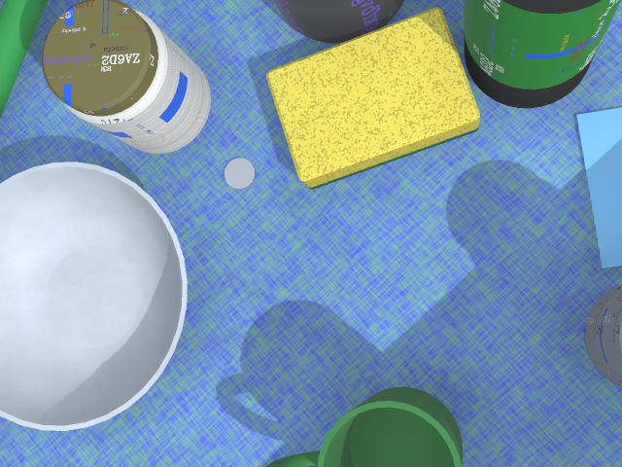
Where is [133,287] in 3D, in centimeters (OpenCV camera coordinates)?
(-11.3, 3.4, 51.7)

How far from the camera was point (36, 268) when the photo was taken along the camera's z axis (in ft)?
1.734

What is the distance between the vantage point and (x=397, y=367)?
0.485m

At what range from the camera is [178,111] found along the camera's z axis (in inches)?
18.73

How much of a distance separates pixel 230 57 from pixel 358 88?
3.87 inches

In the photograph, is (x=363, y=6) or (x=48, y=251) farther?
(x=48, y=251)

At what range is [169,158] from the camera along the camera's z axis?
20.73 inches

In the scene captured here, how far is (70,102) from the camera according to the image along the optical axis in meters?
0.430

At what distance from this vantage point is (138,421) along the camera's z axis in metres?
0.510

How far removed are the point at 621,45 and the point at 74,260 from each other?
0.365 m

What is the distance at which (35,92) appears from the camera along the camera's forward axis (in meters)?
0.550

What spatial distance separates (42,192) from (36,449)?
0.541 ft

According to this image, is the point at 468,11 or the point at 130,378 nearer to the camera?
the point at 468,11

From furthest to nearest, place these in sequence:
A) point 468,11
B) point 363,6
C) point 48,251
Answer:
point 48,251, point 363,6, point 468,11

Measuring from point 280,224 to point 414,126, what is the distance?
0.104 meters

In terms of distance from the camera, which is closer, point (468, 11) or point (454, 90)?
point (468, 11)

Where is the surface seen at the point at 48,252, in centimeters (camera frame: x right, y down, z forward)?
(-17.1, 1.2, 52.9)

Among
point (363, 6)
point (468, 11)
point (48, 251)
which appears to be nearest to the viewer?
point (468, 11)

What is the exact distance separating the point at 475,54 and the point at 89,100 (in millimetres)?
210

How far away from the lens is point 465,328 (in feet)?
1.574

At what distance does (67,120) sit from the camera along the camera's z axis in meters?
0.543

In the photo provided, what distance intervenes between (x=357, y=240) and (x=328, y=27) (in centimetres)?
12.9

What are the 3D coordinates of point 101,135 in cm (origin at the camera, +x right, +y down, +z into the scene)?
(-13.9, -6.5, 53.7)
